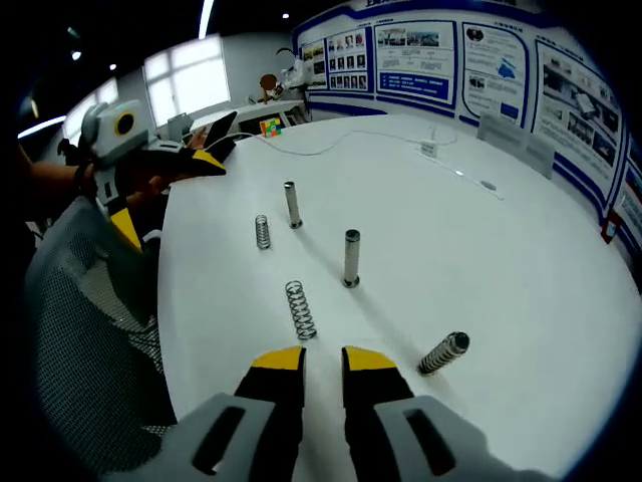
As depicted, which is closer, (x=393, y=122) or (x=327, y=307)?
(x=327, y=307)

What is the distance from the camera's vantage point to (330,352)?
148mm

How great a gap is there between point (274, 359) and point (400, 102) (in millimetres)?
2791

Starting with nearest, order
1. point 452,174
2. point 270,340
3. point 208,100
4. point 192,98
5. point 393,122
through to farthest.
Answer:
1. point 270,340
2. point 452,174
3. point 393,122
4. point 192,98
5. point 208,100

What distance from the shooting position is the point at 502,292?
166 millimetres

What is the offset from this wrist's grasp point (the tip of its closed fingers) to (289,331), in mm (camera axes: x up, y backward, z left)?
(-8, -37, 33)

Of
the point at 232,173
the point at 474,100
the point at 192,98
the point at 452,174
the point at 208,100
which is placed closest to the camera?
the point at 452,174

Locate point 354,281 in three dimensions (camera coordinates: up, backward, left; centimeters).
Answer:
(-3.2, -19.1, -2.7)

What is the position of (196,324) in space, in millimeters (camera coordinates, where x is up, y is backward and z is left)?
(-74, -165, 122)

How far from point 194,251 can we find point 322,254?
0.168 m

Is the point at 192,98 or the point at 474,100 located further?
the point at 192,98

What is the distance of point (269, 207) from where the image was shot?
296 millimetres

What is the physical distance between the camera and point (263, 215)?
0.887 feet

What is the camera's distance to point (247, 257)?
0.226 m

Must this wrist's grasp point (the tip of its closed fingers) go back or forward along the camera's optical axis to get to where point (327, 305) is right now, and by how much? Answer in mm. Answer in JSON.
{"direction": "forward", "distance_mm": 54}

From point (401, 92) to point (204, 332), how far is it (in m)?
2.765

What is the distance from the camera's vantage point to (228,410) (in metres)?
0.045

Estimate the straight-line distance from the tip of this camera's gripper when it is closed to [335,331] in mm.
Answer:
37

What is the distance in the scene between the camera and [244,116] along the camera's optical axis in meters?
1.628

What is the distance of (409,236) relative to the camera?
0.777ft

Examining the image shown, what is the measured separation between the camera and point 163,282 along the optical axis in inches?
7.94

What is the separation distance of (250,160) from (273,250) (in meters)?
0.335

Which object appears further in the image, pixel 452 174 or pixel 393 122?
pixel 393 122

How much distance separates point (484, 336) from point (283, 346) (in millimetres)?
178

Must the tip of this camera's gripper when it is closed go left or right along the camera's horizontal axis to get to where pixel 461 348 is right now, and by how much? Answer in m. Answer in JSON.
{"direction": "right", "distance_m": 0.069}

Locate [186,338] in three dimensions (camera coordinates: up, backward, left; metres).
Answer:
(-0.086, -0.153, 0.130)

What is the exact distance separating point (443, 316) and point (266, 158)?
472 mm
